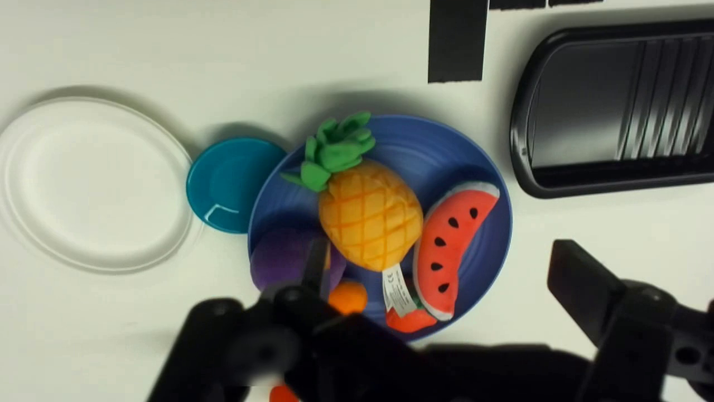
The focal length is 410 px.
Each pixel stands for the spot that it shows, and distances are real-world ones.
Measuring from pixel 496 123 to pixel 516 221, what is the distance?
0.366ft

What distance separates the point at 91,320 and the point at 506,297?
17.93 inches

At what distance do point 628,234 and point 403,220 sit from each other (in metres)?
0.29

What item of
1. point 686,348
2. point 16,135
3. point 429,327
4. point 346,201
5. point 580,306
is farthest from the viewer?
point 429,327

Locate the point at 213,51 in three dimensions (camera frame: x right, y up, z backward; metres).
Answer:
(-0.122, 0.128, -0.345)

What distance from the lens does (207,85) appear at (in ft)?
1.16

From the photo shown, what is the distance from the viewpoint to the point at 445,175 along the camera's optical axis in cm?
39.3

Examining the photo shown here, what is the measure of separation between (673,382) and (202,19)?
2.368 ft

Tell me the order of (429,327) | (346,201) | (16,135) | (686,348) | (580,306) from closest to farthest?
(686,348) < (580,306) < (346,201) < (16,135) < (429,327)

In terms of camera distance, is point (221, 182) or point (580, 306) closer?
point (580, 306)

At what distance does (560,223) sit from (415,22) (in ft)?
0.86

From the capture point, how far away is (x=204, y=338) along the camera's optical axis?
0.318 ft

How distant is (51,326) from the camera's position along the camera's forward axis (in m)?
0.43

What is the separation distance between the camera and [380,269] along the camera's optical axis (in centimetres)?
34.8

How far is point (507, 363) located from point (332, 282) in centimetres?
28.9

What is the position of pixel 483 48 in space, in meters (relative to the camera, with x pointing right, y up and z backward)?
(0.111, 0.137, -0.365)

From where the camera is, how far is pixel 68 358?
0.45 metres

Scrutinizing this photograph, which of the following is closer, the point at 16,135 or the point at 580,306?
the point at 580,306

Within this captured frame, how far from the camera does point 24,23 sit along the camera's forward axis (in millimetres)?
325

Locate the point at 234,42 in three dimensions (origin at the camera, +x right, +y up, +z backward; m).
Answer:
(-0.105, 0.135, -0.344)

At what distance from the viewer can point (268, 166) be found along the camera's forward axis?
1.237ft

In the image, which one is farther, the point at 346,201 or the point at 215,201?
the point at 215,201

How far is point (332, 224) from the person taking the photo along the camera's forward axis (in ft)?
1.08
